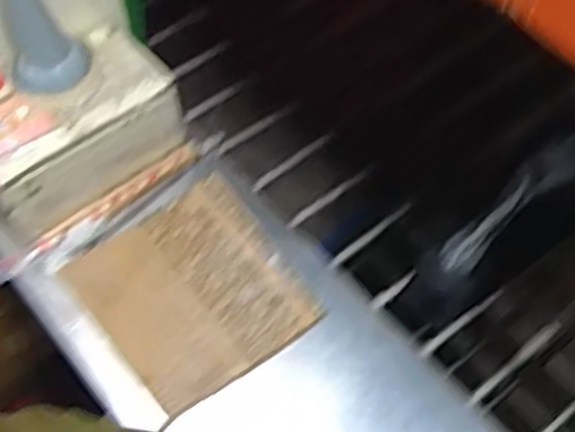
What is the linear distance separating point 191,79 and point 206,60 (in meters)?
0.04

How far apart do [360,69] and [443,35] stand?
112 millimetres

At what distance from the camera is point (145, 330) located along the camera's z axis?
0.74 metres

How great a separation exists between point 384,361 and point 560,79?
44.4 centimetres

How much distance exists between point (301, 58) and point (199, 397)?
1.621 ft

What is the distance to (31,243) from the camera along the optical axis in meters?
0.80

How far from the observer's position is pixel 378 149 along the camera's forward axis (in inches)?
37.36

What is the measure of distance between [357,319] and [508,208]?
0.634 feet

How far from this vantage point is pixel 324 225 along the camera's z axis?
971 millimetres

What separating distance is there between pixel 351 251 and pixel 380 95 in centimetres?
25.7

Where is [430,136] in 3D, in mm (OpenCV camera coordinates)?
(170, -93, 960)

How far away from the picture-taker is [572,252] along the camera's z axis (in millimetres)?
1023

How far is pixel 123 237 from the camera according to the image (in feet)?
2.63

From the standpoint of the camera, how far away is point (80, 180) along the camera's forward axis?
0.79 metres

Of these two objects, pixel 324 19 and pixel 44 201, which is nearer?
pixel 44 201

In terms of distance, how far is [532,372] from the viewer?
1.03 meters

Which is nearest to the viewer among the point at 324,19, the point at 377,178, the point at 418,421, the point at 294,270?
the point at 418,421

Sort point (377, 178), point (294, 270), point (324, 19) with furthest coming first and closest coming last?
point (324, 19) → point (377, 178) → point (294, 270)

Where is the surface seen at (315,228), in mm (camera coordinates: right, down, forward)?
(33, 15, 965)

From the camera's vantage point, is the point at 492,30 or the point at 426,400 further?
the point at 492,30

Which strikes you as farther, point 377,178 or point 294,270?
point 377,178

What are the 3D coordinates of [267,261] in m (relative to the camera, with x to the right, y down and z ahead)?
(-0.019, 0.043, 0.775)

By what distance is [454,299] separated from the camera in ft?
2.54
